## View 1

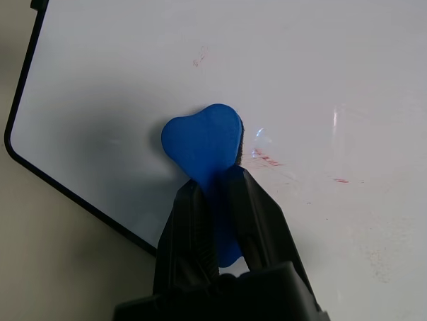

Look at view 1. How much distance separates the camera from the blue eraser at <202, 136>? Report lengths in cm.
12.6 cm
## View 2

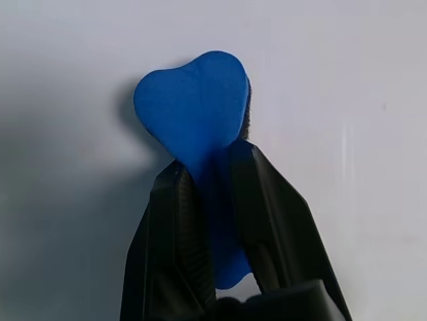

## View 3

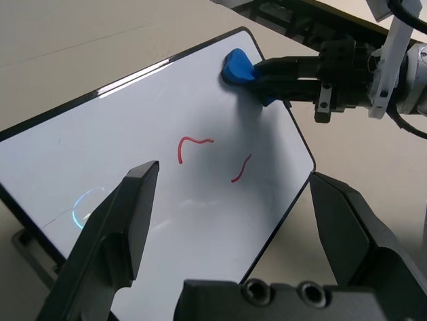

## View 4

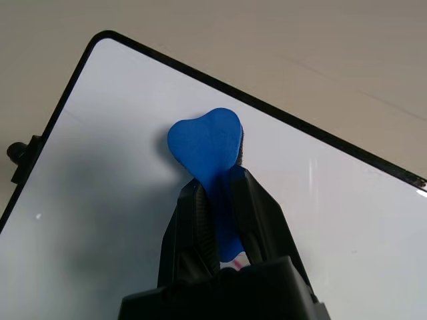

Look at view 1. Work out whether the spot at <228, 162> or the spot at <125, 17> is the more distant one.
the spot at <125, 17>
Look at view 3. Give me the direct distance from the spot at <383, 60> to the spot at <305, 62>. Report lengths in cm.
7.2 cm
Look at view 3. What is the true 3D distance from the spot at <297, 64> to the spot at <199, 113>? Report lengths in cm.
11.2 cm
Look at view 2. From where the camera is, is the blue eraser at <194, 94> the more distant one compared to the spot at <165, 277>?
yes
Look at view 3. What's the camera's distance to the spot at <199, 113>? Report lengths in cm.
27.5 cm
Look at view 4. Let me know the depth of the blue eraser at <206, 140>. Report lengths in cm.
12.7 cm
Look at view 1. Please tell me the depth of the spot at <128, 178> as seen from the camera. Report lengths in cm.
15.8 cm
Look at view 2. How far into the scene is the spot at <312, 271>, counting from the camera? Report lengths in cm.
8.1 cm
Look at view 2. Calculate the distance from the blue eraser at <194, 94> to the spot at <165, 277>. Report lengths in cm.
6.2 cm
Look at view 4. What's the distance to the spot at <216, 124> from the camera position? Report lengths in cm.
12.8 cm
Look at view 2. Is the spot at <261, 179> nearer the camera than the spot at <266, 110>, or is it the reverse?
the spot at <261, 179>
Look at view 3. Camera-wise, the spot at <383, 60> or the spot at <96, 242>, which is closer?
the spot at <96, 242>
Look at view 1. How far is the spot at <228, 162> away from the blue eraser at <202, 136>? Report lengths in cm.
1.7 cm
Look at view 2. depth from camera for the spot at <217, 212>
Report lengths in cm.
12.3 cm
